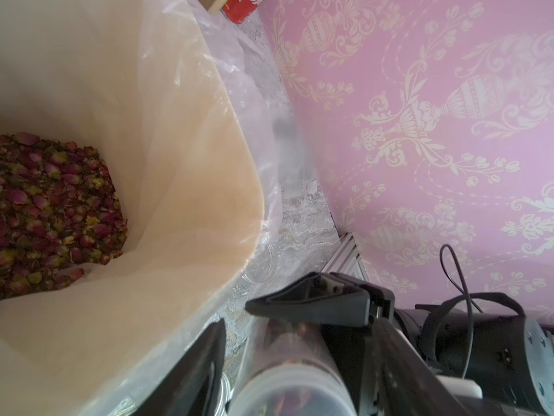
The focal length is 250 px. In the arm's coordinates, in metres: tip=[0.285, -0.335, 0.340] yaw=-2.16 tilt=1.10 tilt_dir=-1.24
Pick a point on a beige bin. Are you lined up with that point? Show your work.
Beige bin: at (80, 60)
Going straight down, the gripper lands at: (211, 316)
Gap right in the image ≈ -0.075 m
Gap up in the image ≈ 0.176 m
Image right, in the arm's axes = (cos(yaw), sin(yaw)) = (cos(-2.16), sin(-2.16)) = (-0.556, -0.831)
Image up, in the arm's axes = (-sin(yaw), cos(yaw)) = (0.831, -0.556)
Move = gap right × image right + gap up × image up = -0.075 × (-0.556, -0.831) + 0.176 × (0.831, -0.556) = (0.188, -0.036) m
Target = tip + move = (0.285, -0.335) + (0.188, -0.036) = (0.473, -0.371) m
Length of the move = √(0.188² + (-0.036)²) = 0.191 m
Lined up (within 0.02 m)? 0.191 ≥ 0.02, so no
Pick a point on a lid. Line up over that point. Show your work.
Lid: at (294, 389)
Going straight down, the gripper lands at: (211, 316)
Gap right in the image ≈ 0.000 m
Gap up in the image ≈ -0.018 m
Image right, in the arm's axes = (cos(yaw), sin(yaw)) = (cos(-2.16), sin(-2.16)) = (-0.556, -0.831)
Image up, in the arm's axes = (-sin(yaw), cos(yaw)) = (0.831, -0.556)
Move = gap right × image right + gap up × image up = 0.000 × (-0.556, -0.831) + (-0.018) × (0.831, -0.556) = (-0.015, 0.010) m
Target = tip + move = (0.285, -0.335) + (-0.015, 0.010) = (0.270, -0.325) m
Length of the move = √((-0.015)² + 0.010²) = 0.018 m
Lined up already (within 0.02 m)? 0.018 < 0.02, so yes
